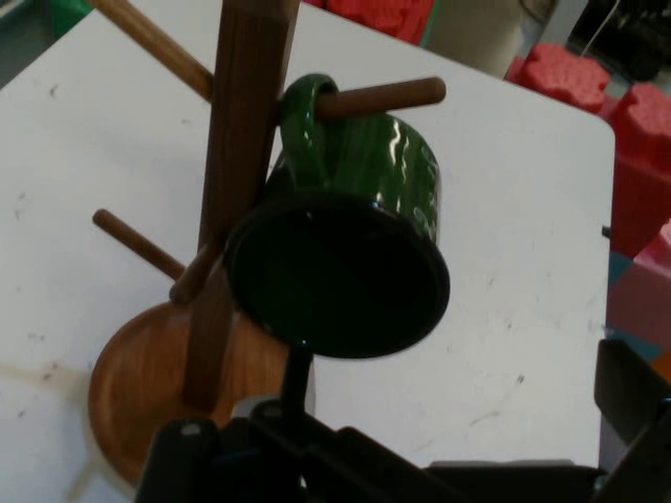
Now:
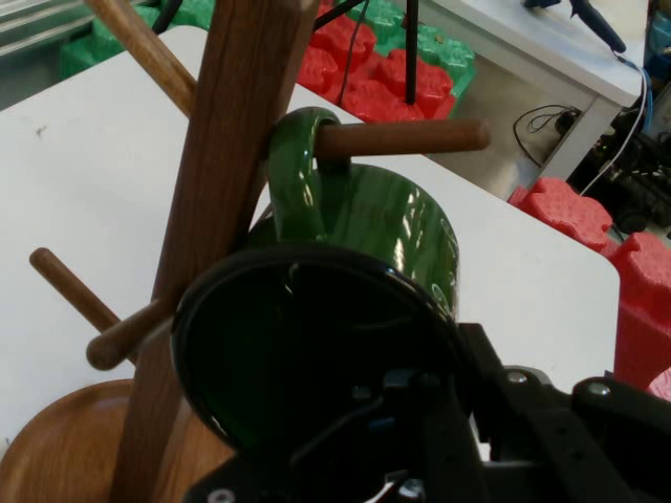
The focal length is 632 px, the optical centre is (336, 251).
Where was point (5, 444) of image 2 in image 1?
[89, 368]
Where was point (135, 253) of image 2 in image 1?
[161, 190]
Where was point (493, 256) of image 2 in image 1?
[489, 137]
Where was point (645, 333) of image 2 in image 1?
[649, 184]
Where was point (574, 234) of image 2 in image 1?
[570, 98]
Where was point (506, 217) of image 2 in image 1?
[500, 95]
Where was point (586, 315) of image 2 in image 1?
[583, 179]
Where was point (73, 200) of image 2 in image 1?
[96, 151]
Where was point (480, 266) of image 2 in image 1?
[478, 149]
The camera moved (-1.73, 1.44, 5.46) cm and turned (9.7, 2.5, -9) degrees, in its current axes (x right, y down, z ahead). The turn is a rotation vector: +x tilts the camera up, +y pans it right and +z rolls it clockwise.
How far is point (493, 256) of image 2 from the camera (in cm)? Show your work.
In image 1: (489, 137)
Lens distortion: small
Without the rotation = (489, 137) rotated by (-9.7, -2.5, 9) degrees = (466, 268)
Shift in x = 466 - 493 = -27 px
Pixels from centre = 466 - 336 = 130 px
Depth = (focal length × move right - pixels from centre × move ahead) / shift = (632 × (-1.73) - 130 × 5.46) / (-27) = (-1093.36 - 709.8) / (-27) = -1803.16 / (-27) = 66.8 cm
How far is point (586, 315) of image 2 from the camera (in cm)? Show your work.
In image 1: (583, 179)
Lens distortion: small
Without the rotation = (583, 179) rotated by (-9.7, -2.5, 9) degrees = (552, 323)
Shift in x = 552 - 586 = -34 px
Pixels from centre = 552 - 336 = 216 px
Depth = (focal length × move right - pixels from centre × move ahead) / shift = (632 × (-1.73) - 216 × 5.46) / (-34) = (-1093.36 - 1179.36) / (-34) = -2272.72 / (-34) = 66.8 cm
